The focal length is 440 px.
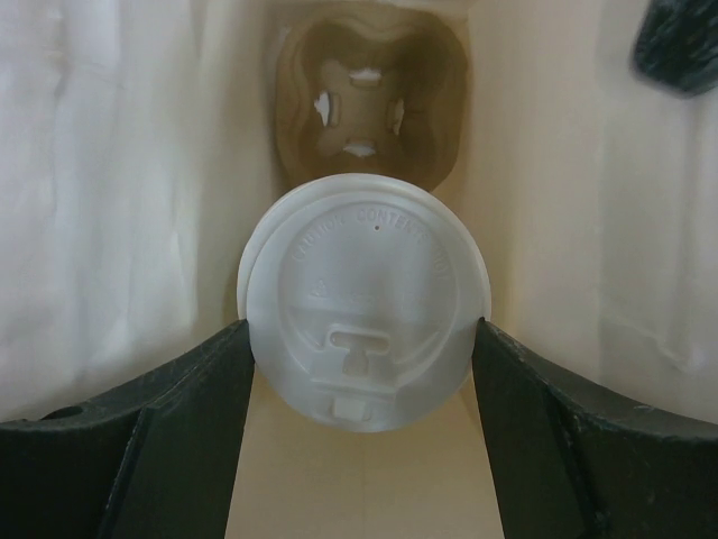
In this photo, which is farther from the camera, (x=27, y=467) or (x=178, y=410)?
(x=178, y=410)

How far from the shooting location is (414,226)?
13.8cm

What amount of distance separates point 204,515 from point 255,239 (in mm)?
76

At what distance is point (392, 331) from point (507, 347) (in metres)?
0.041

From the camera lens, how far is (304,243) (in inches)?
5.47

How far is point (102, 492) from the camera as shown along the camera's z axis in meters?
0.062

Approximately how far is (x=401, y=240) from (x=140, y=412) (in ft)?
0.292

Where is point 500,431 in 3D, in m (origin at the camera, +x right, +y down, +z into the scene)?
(0.034, 0.040, 0.113)

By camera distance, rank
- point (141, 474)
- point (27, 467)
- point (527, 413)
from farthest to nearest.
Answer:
point (527, 413) > point (141, 474) > point (27, 467)

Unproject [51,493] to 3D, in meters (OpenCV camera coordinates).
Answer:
(-0.040, 0.028, 0.056)

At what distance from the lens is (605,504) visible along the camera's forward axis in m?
0.066

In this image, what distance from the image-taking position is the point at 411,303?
0.464ft

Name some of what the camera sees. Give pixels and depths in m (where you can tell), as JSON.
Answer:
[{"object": "takeout coffee", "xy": [365, 298], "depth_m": 0.142}, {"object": "brown moulded carrier", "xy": [365, 96]}]

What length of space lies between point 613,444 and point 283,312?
0.100 metres

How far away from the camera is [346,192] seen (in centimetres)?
13.6

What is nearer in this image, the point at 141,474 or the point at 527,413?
the point at 141,474

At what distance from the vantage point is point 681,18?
65 mm

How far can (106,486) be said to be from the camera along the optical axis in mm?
63
